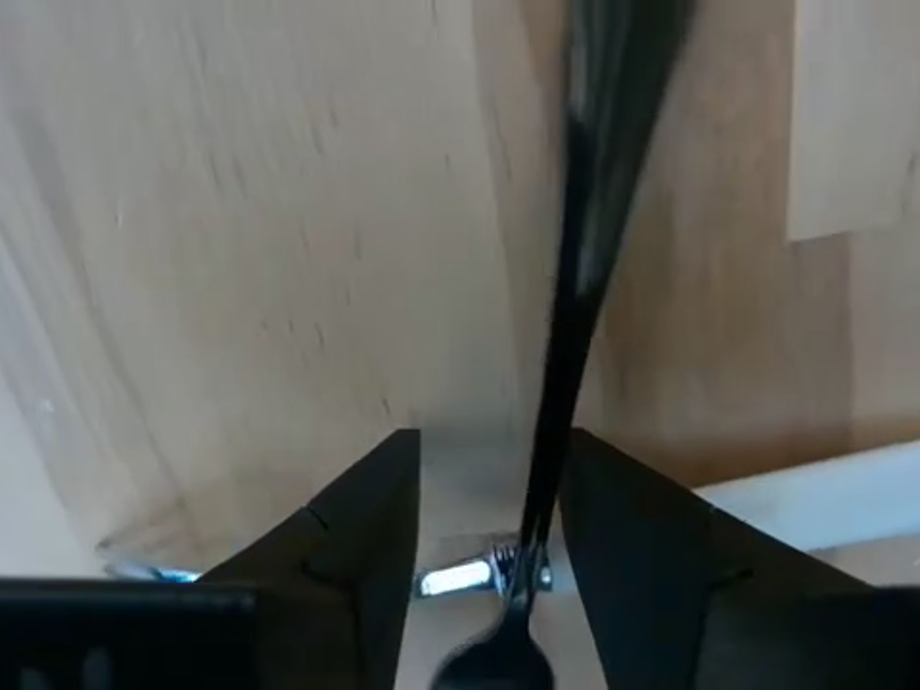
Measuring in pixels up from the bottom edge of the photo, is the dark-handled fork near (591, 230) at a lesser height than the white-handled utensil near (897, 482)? No.
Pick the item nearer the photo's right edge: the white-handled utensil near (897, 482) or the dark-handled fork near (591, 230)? The white-handled utensil.
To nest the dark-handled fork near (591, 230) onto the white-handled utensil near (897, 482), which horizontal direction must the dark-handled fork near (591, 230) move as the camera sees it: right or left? Right.
